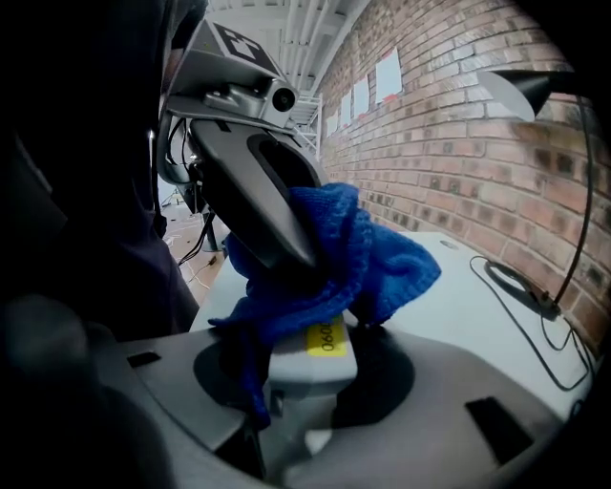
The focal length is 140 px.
* **farther item, pixel (240, 181) vs pixel (284, 132):** pixel (284, 132)
* **pixel (242, 122) distance from viewpoint:** 8.7 cm
* **lens-to-pixel (423, 214) distance:** 45.4 cm
* **real distance pixel (295, 217) to pixel (284, 132):** 10.0 cm
* **pixel (295, 217) z distance from camera:** 7.7 cm
* **pixel (250, 149) z distance from camera:** 8.0 cm
* **distance from camera to pixel (211, 308):** 11.8 cm
